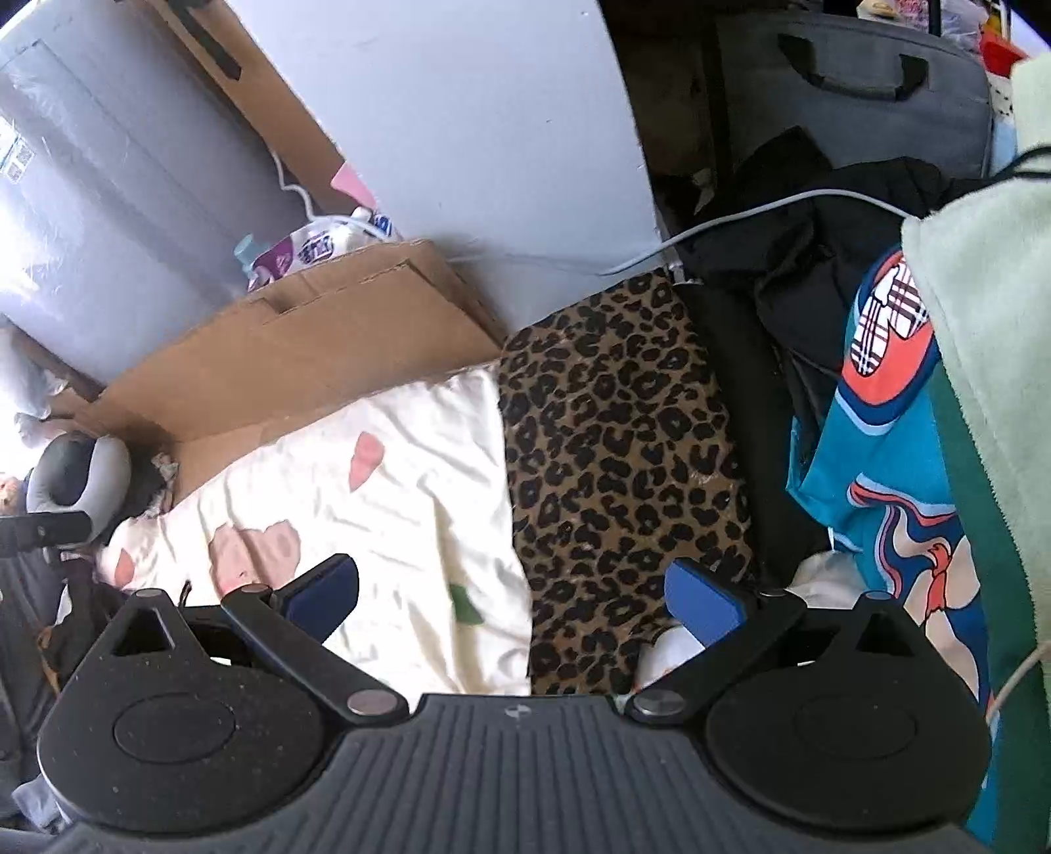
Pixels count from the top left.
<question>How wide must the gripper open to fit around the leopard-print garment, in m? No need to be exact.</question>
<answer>0.19 m</answer>
